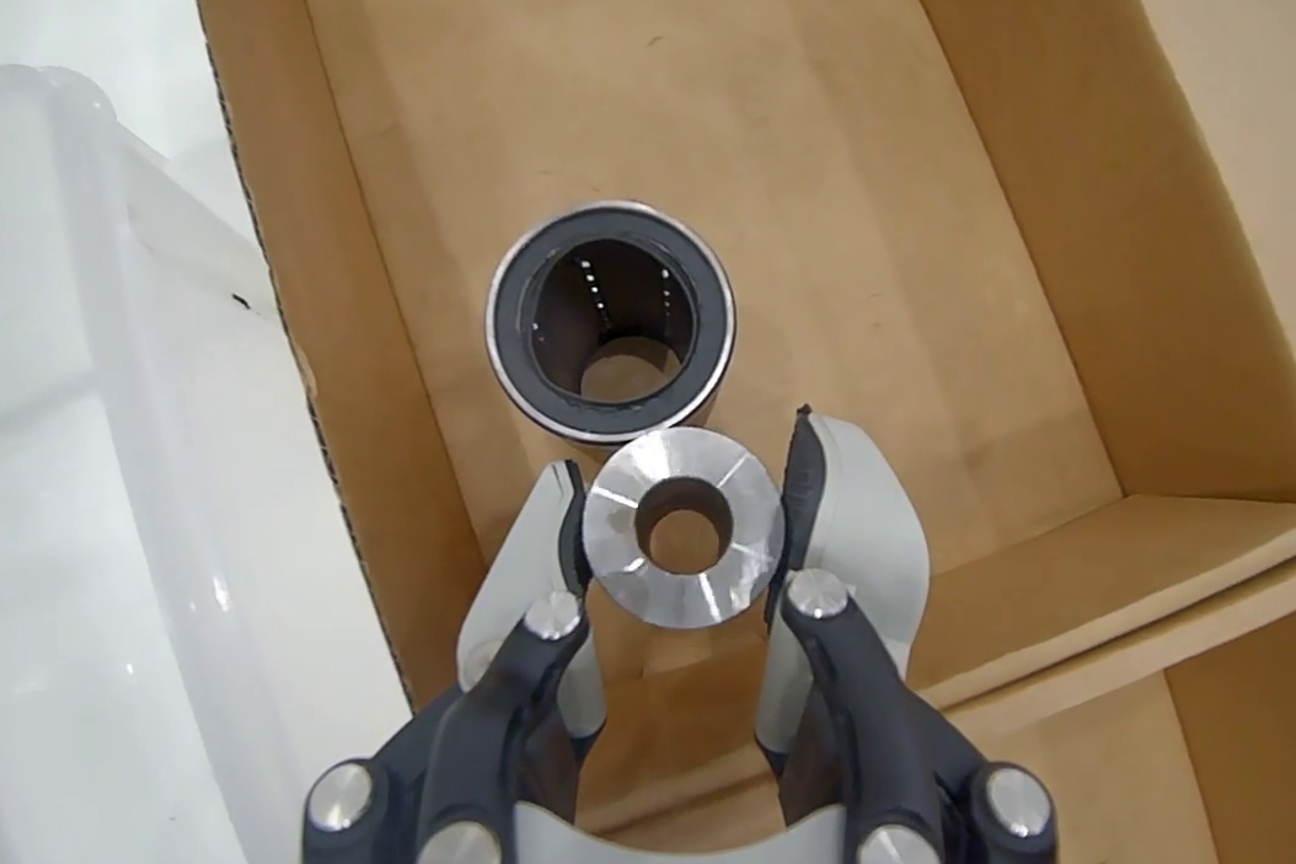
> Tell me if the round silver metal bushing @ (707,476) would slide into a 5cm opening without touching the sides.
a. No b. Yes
b.
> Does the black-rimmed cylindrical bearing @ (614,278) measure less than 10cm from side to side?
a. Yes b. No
a.
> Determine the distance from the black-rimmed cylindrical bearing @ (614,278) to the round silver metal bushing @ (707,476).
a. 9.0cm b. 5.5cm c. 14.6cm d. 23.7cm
b.
